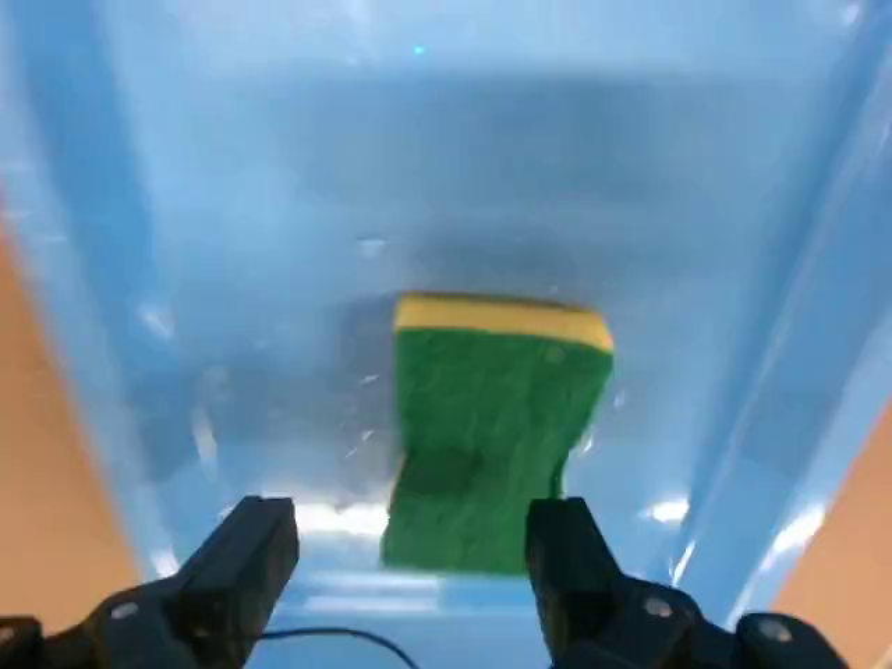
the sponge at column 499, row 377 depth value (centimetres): 17.5
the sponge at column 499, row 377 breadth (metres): 0.062
